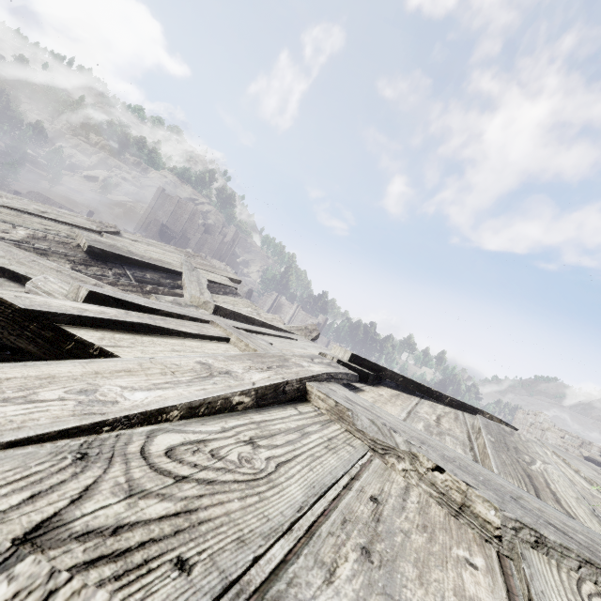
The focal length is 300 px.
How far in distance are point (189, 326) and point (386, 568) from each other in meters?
2.60

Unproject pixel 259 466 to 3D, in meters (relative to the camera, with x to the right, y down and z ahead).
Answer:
(-0.14, 0.58, 1.04)

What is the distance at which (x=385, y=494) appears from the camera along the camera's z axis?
127 centimetres

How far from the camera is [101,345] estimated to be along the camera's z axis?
1.72 meters

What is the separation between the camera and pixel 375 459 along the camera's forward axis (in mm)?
1595

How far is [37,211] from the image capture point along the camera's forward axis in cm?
546

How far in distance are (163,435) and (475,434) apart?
308 centimetres

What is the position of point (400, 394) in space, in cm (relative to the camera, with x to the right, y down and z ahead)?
(137, 129, 412)

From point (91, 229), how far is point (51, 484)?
689 centimetres

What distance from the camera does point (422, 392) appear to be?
15.0 feet

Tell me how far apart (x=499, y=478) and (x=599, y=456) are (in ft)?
100

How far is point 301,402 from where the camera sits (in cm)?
204

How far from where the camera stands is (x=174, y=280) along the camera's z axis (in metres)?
6.46

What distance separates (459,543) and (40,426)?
1.44 m

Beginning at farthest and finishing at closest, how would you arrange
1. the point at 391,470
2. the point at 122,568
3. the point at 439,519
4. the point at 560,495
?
the point at 560,495, the point at 391,470, the point at 439,519, the point at 122,568

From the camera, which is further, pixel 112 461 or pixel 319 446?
pixel 319 446

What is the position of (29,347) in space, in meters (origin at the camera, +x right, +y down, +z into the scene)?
(-1.14, 0.20, 1.27)

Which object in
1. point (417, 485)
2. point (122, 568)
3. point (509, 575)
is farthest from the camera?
point (417, 485)

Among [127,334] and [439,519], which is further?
[127,334]

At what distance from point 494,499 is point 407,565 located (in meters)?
0.62

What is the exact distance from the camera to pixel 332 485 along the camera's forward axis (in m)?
1.12

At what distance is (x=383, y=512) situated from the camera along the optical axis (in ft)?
3.72

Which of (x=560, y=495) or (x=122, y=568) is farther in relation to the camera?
(x=560, y=495)
